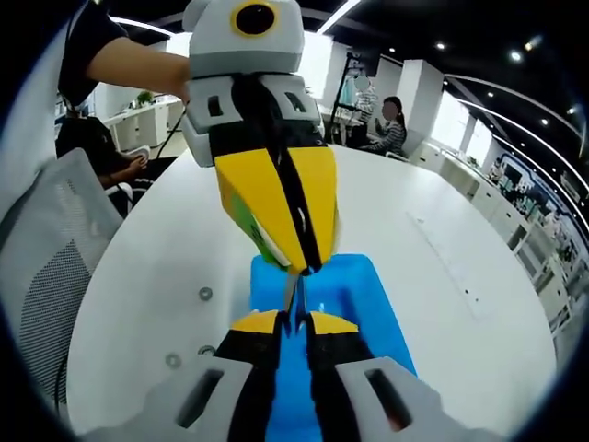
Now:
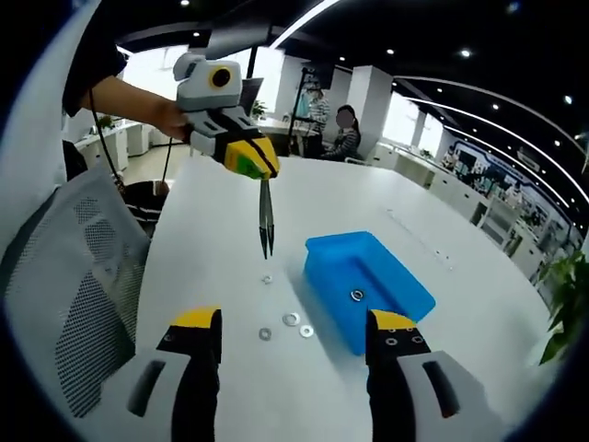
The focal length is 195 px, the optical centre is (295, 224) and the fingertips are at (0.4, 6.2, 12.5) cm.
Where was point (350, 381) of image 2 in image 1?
out of view
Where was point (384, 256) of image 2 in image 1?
[376, 291]
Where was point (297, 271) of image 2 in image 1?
[246, 290]
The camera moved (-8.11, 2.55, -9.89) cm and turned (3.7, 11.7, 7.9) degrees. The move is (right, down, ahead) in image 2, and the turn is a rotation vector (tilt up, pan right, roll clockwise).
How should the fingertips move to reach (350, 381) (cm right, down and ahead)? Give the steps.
Same point in image 1: out of view, so can't triangulate
Estimated depth ≈ 14.9 cm
Right of the camera ≈ 5.7 cm
Down from the camera ≈ 16.4 cm
Offset = (right, down, depth) - fingertips = (5.7, 16.4, 14.9) - (0.4, 6.2, 12.5) = (5.3, 10.2, 2.4) cm
Between the fingers? no
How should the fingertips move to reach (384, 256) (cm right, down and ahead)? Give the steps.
Same point in image 1: (376, 291)
Lens distortion: small
Without the rotation = (376, 291) rotated by (-3.7, -11.7, -7.9) degrees = (342, 292)
Disparity in x = 342 - 384 = -42 px
Pixels from centre = 342 - 295 = 47 px
Depth = (focal length · move right - pixels from centre · move ahead) / disparity = (195 · (-8.11) - 47 · (-9.89)) / (-42) = (-1581.45 - (-464.83)) / (-42) = -1116.62 / (-42) = 26.6 cm
Right of the camera ≈ 13.2 cm
Down from the camera ≈ 4.7 cm
Offset = (right, down, depth) - fingertips = (13.2, 4.7, 26.6) - (0.4, 6.2, 12.5) = (12.8, -1.5, 14.1) cm
Between the fingers? no
